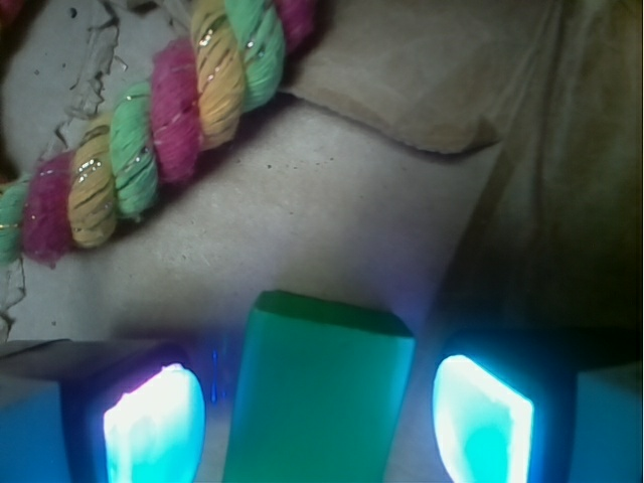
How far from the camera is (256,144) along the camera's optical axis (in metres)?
0.069

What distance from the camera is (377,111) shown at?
0.210 ft

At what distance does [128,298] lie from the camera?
0.241 ft

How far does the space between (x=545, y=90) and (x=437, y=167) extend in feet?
0.090

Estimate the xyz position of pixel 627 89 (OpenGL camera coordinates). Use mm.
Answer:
(68, 33, -61)

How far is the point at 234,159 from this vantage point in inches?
2.74

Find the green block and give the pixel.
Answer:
(316, 397)

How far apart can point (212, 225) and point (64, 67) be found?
4.9 centimetres

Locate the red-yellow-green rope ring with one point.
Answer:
[151, 130]

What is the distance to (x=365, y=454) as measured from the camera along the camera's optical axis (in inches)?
2.28

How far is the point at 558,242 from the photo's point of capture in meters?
0.067

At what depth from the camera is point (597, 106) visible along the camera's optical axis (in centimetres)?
6.2

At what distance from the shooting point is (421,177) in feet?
0.221

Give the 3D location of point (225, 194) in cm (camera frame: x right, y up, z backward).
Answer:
(-1.7, 1.1, -7.0)

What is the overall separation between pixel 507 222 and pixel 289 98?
0.052 m

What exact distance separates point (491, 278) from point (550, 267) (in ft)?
0.042
